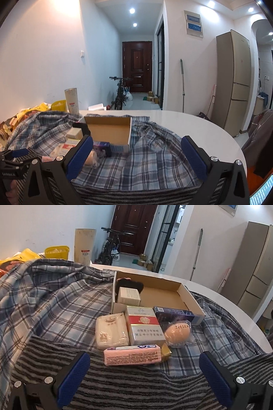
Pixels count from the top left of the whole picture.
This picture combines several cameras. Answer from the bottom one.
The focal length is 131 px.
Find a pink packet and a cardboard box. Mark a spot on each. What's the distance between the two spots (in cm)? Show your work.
Pink packet: pixel (131, 355), depth ≈ 15.0 cm
Cardboard box: pixel (192, 306), depth ≈ 38.5 cm
Difference in the image plane ≈ 17.6 cm
Depth difference = 38.5 - 15.0 = 23.5 cm
Straight-line distance = sqrt(difference in the image plane^2 + depth difference^2) = sqrt(17.6^2 + 23.5^2) = 29.4 cm
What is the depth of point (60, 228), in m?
0.757
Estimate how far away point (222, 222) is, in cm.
121.9
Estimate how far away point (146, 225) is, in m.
3.400
